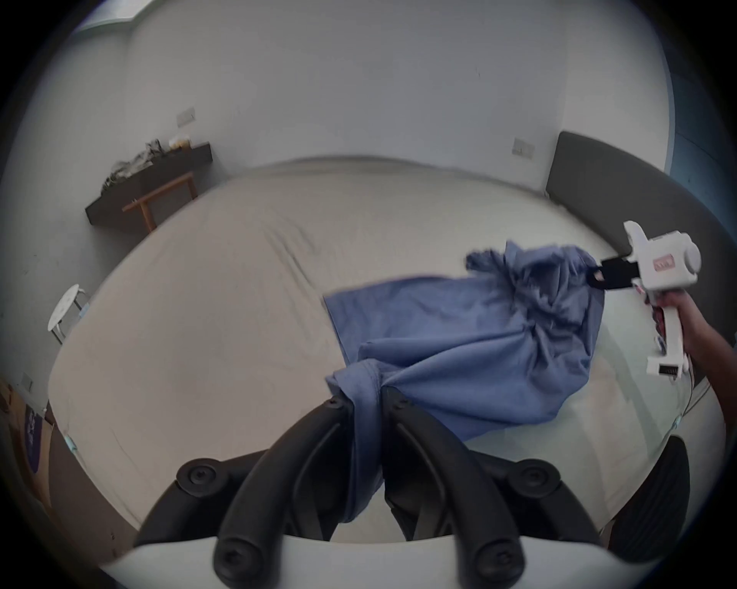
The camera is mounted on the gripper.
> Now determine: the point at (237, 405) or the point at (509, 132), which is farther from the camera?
point at (509, 132)
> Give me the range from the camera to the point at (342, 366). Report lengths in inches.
9.1
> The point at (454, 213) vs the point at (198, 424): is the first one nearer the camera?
No.
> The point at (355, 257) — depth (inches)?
15.1
